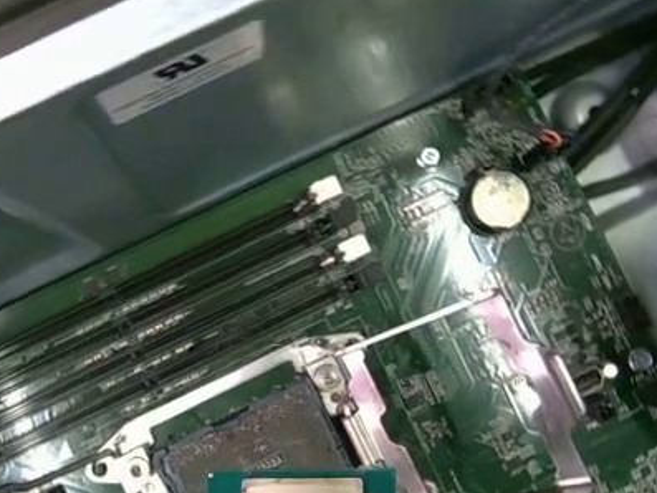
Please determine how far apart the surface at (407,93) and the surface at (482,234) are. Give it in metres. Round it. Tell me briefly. ~0.06 m
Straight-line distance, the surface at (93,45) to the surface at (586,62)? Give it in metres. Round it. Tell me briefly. Roughly 0.23 m in a straight line.
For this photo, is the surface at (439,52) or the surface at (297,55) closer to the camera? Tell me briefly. That would be the surface at (297,55).
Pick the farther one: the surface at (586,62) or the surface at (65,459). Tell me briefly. The surface at (586,62) is more distant.
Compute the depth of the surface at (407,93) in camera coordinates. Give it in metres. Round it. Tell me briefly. 0.21 m.
